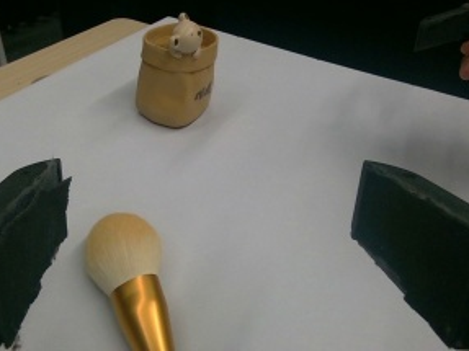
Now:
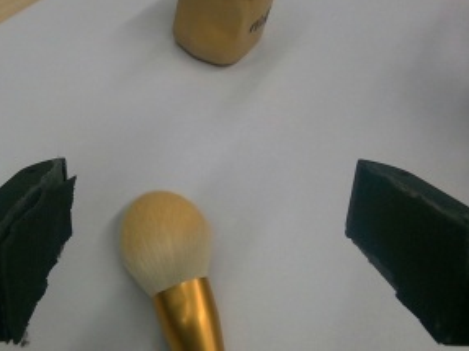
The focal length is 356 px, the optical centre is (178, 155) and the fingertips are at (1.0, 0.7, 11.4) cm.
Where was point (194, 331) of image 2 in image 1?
[144, 318]
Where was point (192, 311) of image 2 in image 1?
[142, 300]
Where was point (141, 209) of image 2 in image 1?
[102, 223]
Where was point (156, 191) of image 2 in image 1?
[116, 211]
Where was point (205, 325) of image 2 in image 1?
[153, 314]
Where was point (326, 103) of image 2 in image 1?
[264, 151]
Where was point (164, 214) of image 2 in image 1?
[120, 224]
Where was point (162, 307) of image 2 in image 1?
[117, 300]
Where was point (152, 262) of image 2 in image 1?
[110, 262]
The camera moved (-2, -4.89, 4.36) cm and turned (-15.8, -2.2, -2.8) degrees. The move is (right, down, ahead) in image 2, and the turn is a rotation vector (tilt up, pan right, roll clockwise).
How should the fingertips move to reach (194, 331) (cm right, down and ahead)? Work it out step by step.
Match in image 1: (144, 318)
Lens distortion: small
Without the rotation = (144, 318) rotated by (15.8, 2.2, 2.8) degrees = (155, 209)
Disparity in y = 209 - 331 = -122 px
Pixels from centre = 209 - 155 = 54 px
Depth = (focal length · move down - pixels from centre · move ahead) / disparity = (356 · (-4.89) - 54 · 4.36) / (-122) = (-1740.84 - 235.44) / (-122) = -1976.28 / (-122) = 16.2 cm
Right of the camera = (x - centre x) · depth / focal length = (194 - 178) · 16.2 / 356 = 0.7 cm
Down from the camera = (y - centre y) · depth / focal length = (331 - 155) · 16.2 / 356 = 8.0 cm
From the fingertips = (right, down, depth) - fingertips = (0.7, 8.0, 16.2) - (1.0, 0.7, 11.4) = (-0.3, 7.3, 4.8) cm
Is that point where the fingertips would close? no
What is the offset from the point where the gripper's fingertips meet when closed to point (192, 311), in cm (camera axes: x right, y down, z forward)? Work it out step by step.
Match in image 1: (142, 300)
Lens distortion: small
Without the rotation = (142, 300) rotated by (15.8, 2.2, 2.8) degrees = (154, 193)
Disparity in y = 193 - 311 = -118 px
Pixels from centre = 193 - 155 = 38 px
Depth = (focal length · move down - pixels from centre · move ahead) / disparity = (356 · (-4.89) - 38 · 4.36) / (-118) = (-1740.84 - 165.68) / (-118) = -1906.52 / (-118) = 16.2 cm
Right of the camera = (x - centre x) · depth / focal length = (192 - 178) · 16.2 / 356 = 0.6 cm
Down from the camera = (y - centre y) · depth / focal length = (311 - 155) · 16.2 / 356 = 7.1 cm
From the fingertips = (right, down, depth) - fingertips = (0.6, 7.1, 16.2) - (1.0, 0.7, 11.4) = (-0.4, 6.4, 4.8) cm
Is that point where the fingertips would close? no
